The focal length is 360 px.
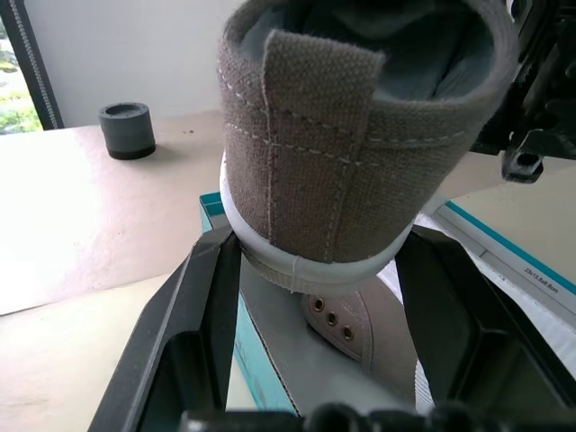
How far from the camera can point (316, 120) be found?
0.054m

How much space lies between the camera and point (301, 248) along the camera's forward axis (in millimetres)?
76

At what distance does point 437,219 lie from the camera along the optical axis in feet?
1.036

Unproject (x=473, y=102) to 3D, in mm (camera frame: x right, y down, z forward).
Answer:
(28, -17, 53)

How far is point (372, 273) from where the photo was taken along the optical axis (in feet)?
0.271

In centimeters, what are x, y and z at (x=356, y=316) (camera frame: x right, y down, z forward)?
(3.7, 5.2, 18.8)

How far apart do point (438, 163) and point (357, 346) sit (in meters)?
0.150

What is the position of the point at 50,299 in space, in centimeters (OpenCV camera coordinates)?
(-15.5, 5.4, 22.9)

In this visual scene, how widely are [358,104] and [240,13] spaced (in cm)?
2.9

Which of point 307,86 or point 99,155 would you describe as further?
point 99,155

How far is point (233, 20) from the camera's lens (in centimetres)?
6.2

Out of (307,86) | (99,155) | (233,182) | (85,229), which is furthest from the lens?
(99,155)

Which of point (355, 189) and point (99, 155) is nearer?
point (355, 189)

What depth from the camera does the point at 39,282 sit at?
24.0 cm

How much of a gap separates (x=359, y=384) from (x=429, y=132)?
0.160 m

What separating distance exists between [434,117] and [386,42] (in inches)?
1.27

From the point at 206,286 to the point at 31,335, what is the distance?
0.200m

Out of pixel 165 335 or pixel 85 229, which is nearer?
pixel 165 335

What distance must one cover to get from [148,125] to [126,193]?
0.307 feet

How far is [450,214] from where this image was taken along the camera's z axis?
0.321 m

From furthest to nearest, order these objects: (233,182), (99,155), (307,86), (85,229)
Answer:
1. (99,155)
2. (85,229)
3. (233,182)
4. (307,86)

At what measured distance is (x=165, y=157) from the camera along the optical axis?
40.9 centimetres

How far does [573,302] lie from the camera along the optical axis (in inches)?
9.45
